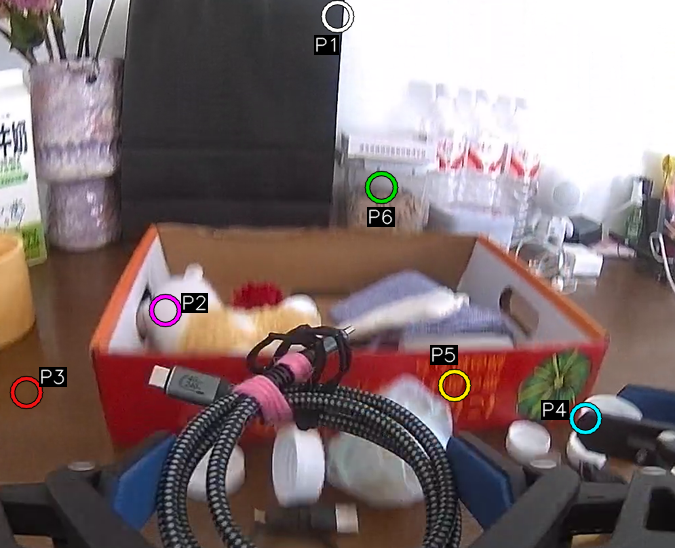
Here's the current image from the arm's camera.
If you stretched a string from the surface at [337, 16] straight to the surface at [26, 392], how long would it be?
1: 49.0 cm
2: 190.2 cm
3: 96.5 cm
1

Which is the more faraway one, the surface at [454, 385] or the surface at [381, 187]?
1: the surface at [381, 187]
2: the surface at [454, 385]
1

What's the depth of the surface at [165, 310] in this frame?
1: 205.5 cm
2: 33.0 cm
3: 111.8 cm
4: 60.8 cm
2

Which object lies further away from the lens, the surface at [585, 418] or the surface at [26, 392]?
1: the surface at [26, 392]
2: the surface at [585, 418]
1

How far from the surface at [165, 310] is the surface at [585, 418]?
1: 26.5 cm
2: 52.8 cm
1

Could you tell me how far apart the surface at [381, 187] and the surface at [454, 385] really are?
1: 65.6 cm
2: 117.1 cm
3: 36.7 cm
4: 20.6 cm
3

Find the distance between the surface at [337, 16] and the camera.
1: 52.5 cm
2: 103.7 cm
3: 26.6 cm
1

